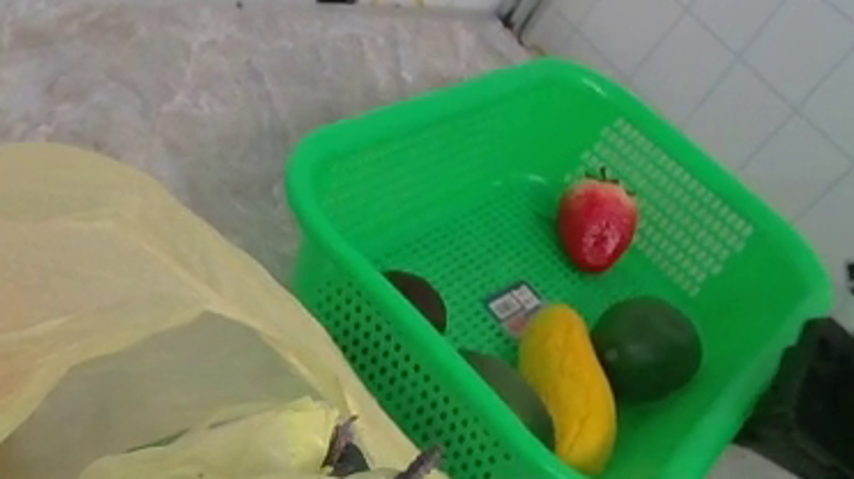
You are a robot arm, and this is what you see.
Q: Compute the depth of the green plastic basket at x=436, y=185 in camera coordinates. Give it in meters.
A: 0.629 meters
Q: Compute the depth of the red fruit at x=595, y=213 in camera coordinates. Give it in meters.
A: 0.667 meters
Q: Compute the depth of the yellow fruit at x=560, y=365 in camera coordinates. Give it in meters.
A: 0.532 meters
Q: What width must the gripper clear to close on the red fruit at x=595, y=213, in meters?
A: 0.062 meters
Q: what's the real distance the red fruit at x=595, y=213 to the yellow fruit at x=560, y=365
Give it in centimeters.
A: 17.2 centimeters
